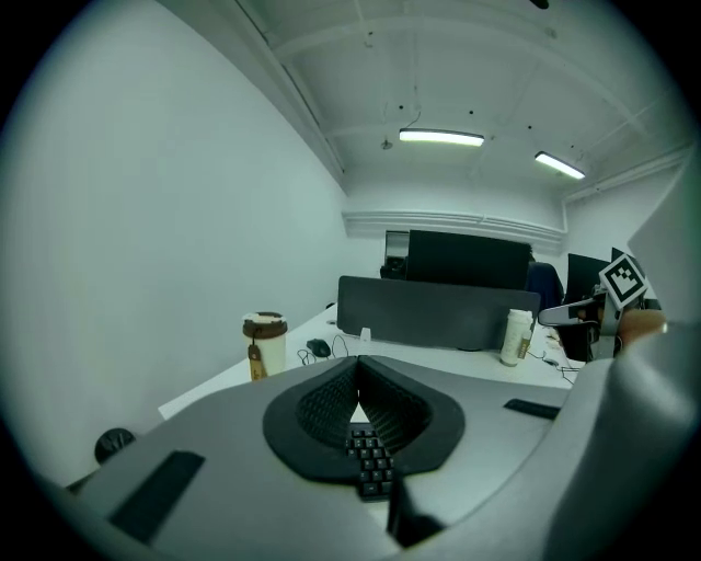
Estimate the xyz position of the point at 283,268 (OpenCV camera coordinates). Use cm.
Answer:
(-67.3, -6.8, 151.0)

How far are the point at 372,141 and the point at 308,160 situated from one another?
63.76 inches

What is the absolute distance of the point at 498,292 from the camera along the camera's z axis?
490mm

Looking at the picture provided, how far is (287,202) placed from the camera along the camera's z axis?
151.8 cm

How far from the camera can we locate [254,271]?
1.159m

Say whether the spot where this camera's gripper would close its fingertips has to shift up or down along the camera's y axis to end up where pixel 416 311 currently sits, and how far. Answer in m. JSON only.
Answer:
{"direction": "down", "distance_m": 0.076}

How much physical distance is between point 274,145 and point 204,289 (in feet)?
4.493

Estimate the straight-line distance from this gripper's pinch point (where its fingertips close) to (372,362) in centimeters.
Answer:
1.4

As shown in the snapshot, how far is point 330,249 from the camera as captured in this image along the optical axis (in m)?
2.658

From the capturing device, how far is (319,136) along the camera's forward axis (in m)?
2.226

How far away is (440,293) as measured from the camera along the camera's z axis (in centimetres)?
54.7

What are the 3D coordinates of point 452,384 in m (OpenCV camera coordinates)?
(0.046, 0.050, 0.062)

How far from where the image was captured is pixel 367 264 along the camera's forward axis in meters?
3.642

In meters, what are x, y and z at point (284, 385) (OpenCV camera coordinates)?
(-0.033, 0.052, 0.068)

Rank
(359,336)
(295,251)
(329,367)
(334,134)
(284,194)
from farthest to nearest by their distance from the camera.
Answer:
1. (334,134)
2. (295,251)
3. (284,194)
4. (359,336)
5. (329,367)

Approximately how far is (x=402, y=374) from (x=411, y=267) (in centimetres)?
66.5

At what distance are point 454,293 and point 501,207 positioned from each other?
12.553 ft

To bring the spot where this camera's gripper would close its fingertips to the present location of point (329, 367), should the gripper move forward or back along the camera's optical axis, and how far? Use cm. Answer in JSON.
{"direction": "back", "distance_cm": 1.9}

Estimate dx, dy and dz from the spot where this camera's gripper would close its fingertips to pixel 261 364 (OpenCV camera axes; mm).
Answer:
(-180, 111, 154)

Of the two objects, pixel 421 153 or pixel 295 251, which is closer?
pixel 295 251

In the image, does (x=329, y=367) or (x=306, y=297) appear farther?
(x=306, y=297)

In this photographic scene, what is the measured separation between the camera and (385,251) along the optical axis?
3.659 m

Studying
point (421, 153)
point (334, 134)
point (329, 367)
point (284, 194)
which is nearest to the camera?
point (329, 367)

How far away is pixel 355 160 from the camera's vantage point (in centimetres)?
321.9

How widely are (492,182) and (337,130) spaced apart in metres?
3.325

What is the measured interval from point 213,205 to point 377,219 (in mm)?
3054
